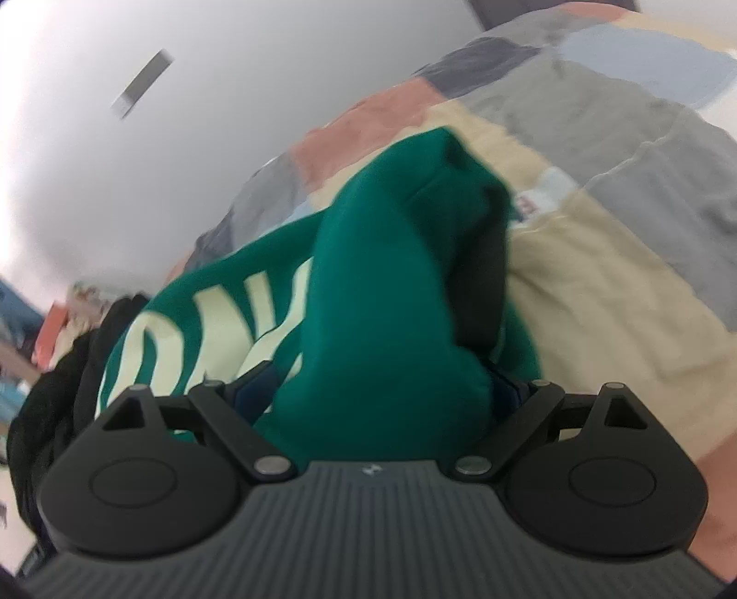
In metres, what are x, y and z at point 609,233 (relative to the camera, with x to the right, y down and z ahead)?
(0.144, -0.035, 0.171)

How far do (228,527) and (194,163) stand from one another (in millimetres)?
1836

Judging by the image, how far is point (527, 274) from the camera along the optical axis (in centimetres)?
19.3

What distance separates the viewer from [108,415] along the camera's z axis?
0.208 ft

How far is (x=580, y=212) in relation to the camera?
0.190m

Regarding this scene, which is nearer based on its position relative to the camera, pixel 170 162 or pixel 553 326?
pixel 553 326

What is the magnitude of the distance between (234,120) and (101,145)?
76.8 cm

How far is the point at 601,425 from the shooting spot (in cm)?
6.3

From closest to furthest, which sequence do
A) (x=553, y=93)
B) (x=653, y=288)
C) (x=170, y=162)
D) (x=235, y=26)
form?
(x=653, y=288)
(x=553, y=93)
(x=235, y=26)
(x=170, y=162)

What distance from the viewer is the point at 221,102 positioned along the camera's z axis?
1354mm

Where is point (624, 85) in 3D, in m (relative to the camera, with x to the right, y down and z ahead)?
(0.255, -0.209, 0.228)

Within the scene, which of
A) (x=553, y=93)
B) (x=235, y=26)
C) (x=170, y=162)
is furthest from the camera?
(x=170, y=162)

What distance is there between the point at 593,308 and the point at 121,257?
2.147m

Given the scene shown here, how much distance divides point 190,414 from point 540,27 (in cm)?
71.1

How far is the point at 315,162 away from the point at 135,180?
1512 mm

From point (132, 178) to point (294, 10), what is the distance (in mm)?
1184

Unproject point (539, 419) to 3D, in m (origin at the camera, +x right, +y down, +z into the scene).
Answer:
(0.040, 0.032, 0.072)

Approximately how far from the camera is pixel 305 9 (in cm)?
118.6

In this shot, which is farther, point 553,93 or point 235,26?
point 235,26

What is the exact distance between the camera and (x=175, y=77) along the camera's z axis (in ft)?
3.922

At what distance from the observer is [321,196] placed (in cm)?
42.7

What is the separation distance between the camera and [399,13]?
1298mm

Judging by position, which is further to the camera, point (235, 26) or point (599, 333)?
point (235, 26)
